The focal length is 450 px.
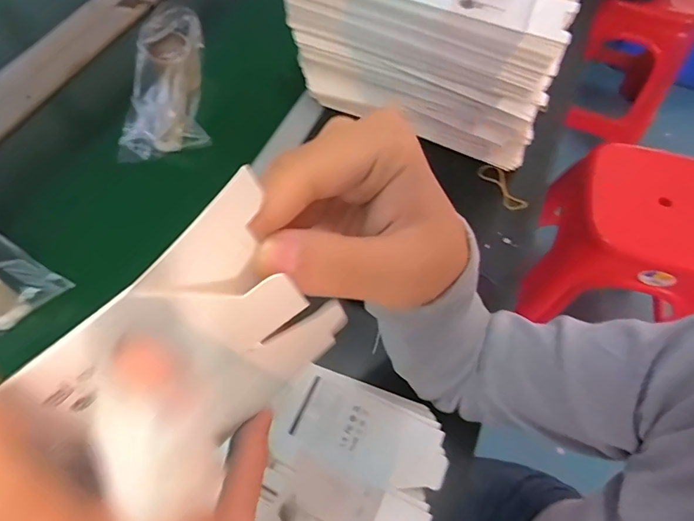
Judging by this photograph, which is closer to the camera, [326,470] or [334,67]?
[326,470]

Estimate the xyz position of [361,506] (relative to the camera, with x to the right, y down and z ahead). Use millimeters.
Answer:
(10, 180, 330)

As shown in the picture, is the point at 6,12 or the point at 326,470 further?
the point at 6,12

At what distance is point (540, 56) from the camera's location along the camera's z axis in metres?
0.41

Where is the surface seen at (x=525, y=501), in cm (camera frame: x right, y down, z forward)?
(17.8, 23.9, 45.0)

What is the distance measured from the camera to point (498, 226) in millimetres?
522

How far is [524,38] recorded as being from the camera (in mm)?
398

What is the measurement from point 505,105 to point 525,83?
0.03 meters

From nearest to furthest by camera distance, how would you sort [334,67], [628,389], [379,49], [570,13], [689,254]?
[628,389]
[570,13]
[379,49]
[334,67]
[689,254]

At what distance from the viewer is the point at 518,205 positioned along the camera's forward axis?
0.54 metres

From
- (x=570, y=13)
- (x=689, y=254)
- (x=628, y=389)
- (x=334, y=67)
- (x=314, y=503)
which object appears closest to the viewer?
(x=628, y=389)

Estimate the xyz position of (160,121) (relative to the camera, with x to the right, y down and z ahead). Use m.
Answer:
(-0.227, -0.169, 0.549)

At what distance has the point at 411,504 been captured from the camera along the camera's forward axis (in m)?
0.33

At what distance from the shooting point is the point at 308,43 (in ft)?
1.65

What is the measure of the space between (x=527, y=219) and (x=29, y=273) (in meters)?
0.54

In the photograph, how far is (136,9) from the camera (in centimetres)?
70.0

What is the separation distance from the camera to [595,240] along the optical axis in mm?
867

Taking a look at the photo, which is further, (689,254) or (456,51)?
(689,254)

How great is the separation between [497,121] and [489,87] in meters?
0.05

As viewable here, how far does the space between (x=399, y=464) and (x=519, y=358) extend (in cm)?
12.4

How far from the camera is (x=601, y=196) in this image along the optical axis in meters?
0.89

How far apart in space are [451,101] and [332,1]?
6.26 inches

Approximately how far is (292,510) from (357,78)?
1.440 feet
